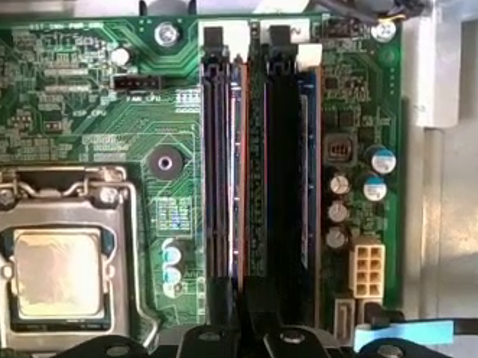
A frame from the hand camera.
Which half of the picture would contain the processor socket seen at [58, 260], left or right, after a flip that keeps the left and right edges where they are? Left
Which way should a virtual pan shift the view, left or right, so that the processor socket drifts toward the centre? Left
